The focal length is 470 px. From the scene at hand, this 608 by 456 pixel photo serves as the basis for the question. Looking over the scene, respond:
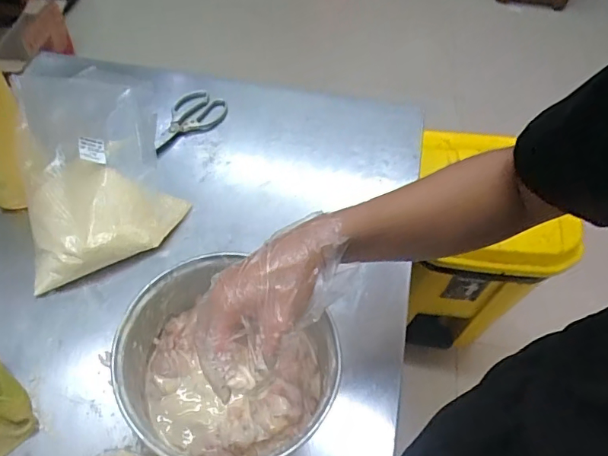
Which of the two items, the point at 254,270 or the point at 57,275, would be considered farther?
the point at 57,275

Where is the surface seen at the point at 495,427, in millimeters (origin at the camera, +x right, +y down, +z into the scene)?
(195, 207, 502)

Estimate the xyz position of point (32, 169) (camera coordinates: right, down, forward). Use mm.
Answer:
(-379, -82, 617)

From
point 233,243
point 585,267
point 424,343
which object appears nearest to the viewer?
point 233,243

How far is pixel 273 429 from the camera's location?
504mm

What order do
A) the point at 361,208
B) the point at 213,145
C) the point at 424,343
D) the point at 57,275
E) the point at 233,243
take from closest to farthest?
the point at 361,208
the point at 57,275
the point at 233,243
the point at 213,145
the point at 424,343

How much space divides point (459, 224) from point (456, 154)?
0.918 metres

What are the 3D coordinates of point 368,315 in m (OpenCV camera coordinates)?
(0.087, 0.123, 0.661)

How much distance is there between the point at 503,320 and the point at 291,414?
3.523 feet

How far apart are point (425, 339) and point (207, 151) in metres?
0.986

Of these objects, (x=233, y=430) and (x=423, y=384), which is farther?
(x=423, y=384)

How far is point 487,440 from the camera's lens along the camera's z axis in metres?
0.501

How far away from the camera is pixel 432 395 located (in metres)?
1.436

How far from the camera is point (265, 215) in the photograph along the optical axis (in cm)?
74.3

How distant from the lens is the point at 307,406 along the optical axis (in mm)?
512

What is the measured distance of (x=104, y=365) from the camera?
57.1 cm

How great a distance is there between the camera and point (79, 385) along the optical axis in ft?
1.817

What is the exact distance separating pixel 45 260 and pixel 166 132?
0.307 meters

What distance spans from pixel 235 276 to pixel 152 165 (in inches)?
16.85

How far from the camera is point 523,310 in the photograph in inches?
55.19

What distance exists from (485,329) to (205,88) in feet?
3.505

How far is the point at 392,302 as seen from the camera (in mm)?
657
